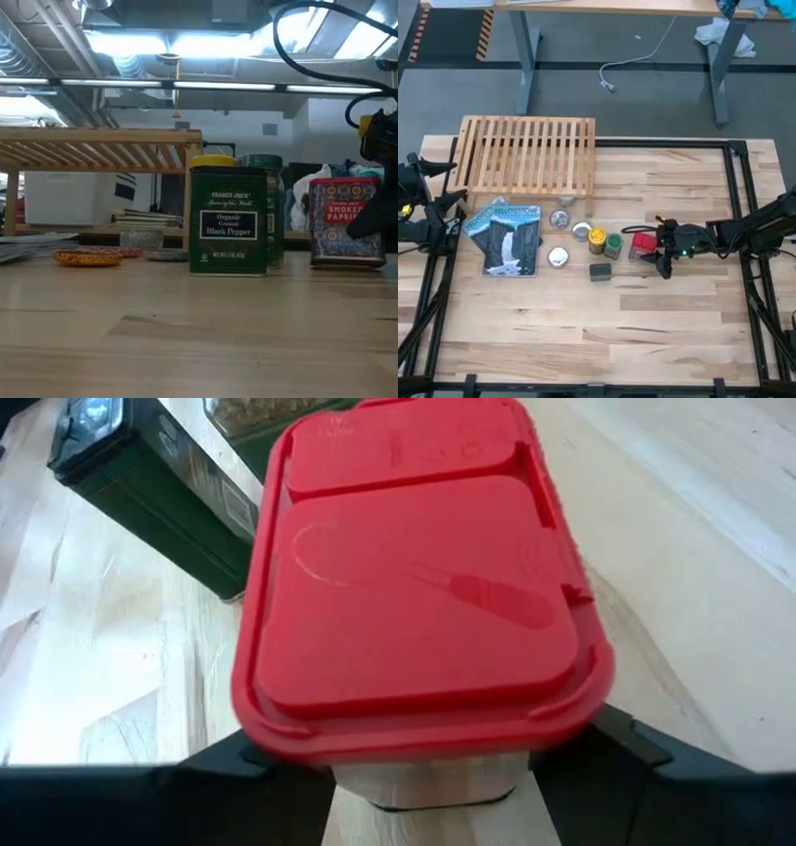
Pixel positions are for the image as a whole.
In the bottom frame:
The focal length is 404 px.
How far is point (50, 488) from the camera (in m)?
0.30
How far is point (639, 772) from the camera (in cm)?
6.1
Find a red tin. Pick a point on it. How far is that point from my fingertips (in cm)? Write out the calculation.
Where the fingertips would meet: pixel (435, 689), depth ≈ 10.9 cm
Red tin: pixel (423, 584), depth ≈ 5.9 cm
Forward = object depth - fingertip depth = 5.9 - 10.9 = -5.0 cm
Right of the fingertips ≈ -0.7 cm
Down from the fingertips ≈ -2.4 cm
Distance = √(forward² + right² + down²) = √((-5.0)² + (-0.7)² + (-2.4)²) = 5.6 cm
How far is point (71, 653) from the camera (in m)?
0.20
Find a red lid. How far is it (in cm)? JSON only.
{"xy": [423, 635], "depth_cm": 5.5}
